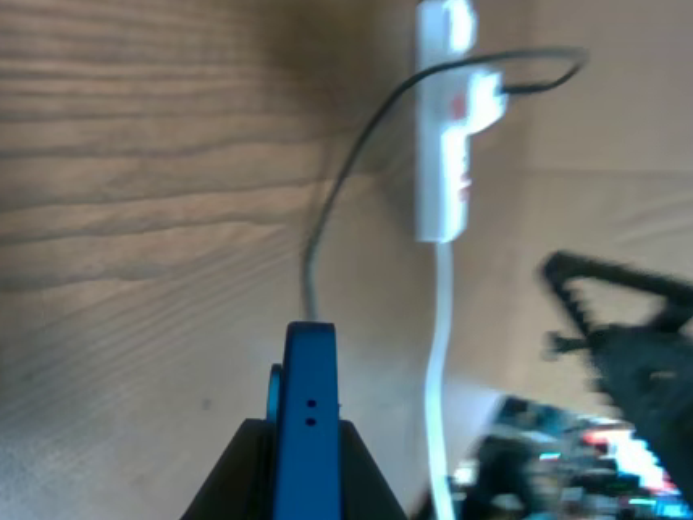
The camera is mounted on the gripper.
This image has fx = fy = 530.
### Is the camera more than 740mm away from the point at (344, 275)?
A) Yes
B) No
B) No

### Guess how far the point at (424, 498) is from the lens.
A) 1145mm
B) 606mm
B) 606mm

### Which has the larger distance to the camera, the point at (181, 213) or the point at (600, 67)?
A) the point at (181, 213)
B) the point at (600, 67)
B) the point at (600, 67)

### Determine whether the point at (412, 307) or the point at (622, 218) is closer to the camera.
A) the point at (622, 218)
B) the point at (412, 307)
B) the point at (412, 307)

